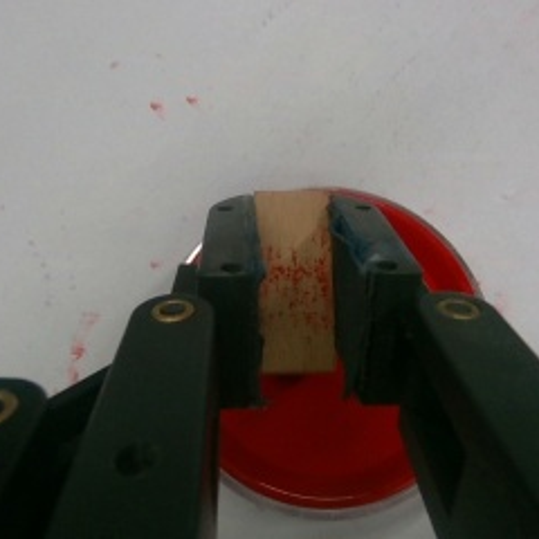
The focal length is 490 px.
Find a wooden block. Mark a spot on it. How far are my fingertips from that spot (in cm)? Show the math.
Where the fingertips would meet: pixel (286, 248), depth ≈ 10.8 cm
Wooden block: pixel (295, 297), depth ≈ 10.3 cm
Ahead = object depth − fingertip depth = 10.3 − 10.8 = -0.5 cm
Right of the fingertips ≈ 0.2 cm
Down from the fingertips ≈ 1.0 cm
Distance = √(ahead² + right² + down²) = √((-0.5)² + 0.2² + 1.0²) = 1.1 cm
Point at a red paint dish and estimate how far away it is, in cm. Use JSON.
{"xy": [308, 450], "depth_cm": 11.1}
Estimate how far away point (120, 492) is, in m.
0.048
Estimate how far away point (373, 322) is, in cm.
8.4
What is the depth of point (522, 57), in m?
0.148
